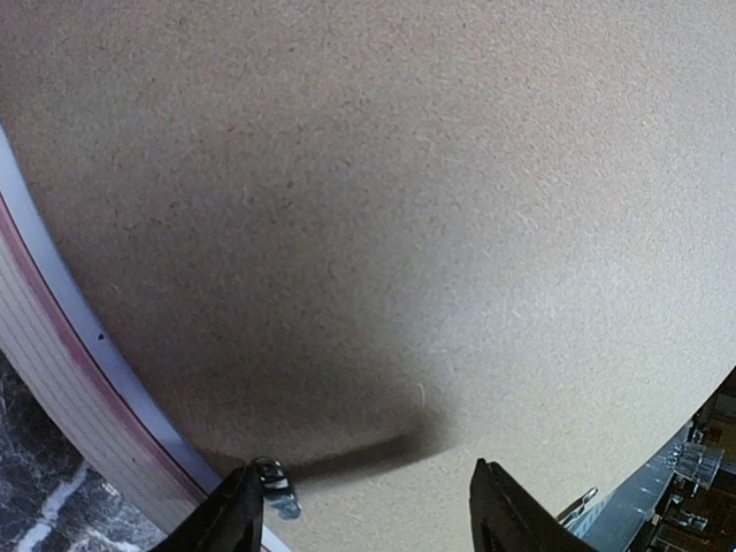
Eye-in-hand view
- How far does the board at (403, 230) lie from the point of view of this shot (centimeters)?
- 8.5 centimeters.
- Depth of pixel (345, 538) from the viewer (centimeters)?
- 11.0 centimeters.
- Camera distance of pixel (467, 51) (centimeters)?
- 7.7 centimeters.
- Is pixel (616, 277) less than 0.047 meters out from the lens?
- Nope.
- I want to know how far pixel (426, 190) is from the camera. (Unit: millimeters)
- 84 millimeters.
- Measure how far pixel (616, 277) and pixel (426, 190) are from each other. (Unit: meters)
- 0.074 meters.
